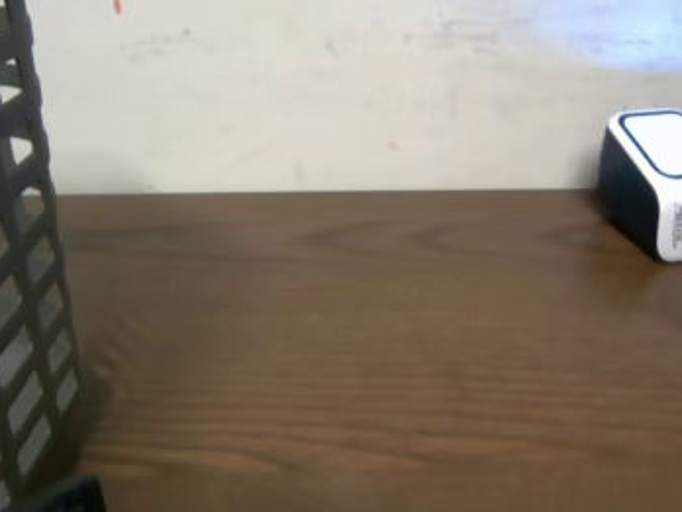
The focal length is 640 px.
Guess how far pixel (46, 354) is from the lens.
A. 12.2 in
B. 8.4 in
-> A. 12.2 in
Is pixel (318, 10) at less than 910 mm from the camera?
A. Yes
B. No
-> A. Yes
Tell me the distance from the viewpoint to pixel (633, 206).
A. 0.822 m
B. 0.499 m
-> B. 0.499 m
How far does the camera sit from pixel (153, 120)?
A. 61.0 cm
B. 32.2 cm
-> A. 61.0 cm
